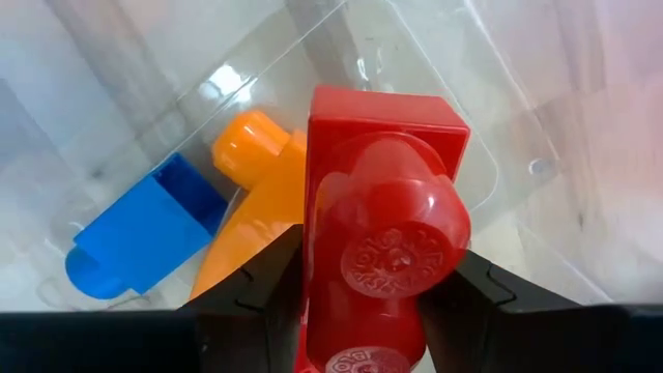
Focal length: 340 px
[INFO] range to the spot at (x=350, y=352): 7.2 centimetres
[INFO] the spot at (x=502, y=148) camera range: 15.6 centimetres
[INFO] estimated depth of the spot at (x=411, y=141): 7.3 centimetres
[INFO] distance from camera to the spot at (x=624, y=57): 14.8 centimetres
